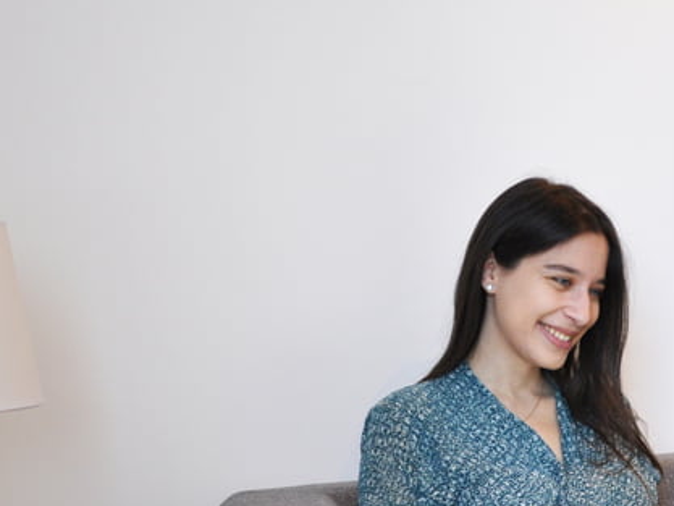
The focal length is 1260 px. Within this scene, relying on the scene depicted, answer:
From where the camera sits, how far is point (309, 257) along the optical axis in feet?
6.86

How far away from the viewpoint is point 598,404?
1939 millimetres

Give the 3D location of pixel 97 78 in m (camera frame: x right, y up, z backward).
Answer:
(-0.36, 0.26, -1.99)

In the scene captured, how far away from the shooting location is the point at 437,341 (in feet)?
7.09

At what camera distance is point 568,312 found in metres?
1.83

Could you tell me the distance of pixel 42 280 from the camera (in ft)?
6.41

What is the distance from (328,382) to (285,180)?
1.11 feet

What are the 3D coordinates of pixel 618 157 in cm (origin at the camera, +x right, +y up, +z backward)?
(52, 18, -229)

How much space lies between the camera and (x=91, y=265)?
6.49 ft

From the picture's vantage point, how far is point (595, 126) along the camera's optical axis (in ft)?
7.48

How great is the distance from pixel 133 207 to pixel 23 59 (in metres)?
0.27

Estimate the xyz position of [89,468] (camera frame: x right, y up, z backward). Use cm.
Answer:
(-37, -33, -197)

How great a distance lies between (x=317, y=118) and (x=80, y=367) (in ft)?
1.80

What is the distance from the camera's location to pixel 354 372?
2115mm

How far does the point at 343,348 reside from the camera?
83.1 inches

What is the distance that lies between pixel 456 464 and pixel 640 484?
12.7 inches

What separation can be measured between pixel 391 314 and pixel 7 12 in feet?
2.48

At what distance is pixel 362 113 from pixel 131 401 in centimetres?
60
